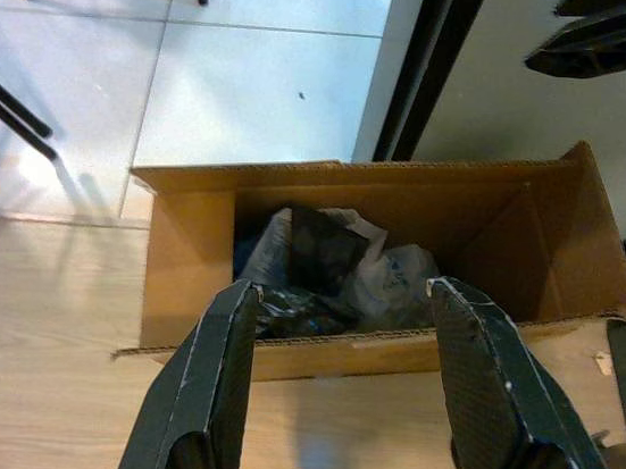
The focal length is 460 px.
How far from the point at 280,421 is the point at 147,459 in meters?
0.699

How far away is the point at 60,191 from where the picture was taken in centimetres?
82.0

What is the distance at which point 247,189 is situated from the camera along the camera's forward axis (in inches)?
19.35

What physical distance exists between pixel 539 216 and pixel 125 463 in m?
0.531

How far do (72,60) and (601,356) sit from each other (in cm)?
111.9

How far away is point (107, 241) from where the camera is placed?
31.18 inches

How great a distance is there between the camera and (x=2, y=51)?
918mm

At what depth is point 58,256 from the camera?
30.59 inches

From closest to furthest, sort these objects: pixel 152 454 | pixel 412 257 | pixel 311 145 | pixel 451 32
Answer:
pixel 152 454, pixel 451 32, pixel 412 257, pixel 311 145

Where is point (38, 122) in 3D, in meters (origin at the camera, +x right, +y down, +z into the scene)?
(-0.449, -0.184, 0.761)

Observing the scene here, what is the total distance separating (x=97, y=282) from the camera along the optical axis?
764mm

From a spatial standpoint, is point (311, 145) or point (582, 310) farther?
point (311, 145)

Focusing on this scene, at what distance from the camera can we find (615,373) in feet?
2.528

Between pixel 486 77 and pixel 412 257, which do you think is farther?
pixel 412 257

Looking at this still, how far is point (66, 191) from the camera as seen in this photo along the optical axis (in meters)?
0.821

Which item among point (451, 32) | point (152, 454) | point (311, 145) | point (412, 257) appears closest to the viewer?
point (152, 454)

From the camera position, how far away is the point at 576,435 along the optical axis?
64 millimetres

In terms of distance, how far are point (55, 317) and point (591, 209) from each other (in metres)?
0.757

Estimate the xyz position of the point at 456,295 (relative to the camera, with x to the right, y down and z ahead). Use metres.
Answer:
(0.029, 0.012, 0.094)

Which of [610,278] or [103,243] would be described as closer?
[610,278]

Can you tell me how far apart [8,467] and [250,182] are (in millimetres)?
574

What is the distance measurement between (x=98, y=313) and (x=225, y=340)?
75.2cm

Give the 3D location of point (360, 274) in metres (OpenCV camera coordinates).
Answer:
(0.061, 0.051, 0.597)
